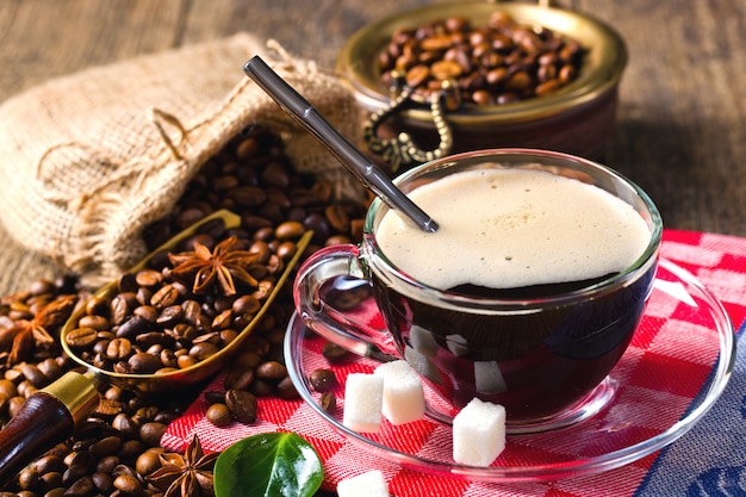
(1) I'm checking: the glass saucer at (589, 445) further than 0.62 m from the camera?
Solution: no
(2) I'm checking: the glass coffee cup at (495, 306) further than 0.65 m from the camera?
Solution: no
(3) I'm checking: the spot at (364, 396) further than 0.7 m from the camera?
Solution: no
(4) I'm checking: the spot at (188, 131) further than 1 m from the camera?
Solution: no
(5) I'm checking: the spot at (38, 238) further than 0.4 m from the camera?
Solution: yes
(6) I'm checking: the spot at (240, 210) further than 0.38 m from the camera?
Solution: yes
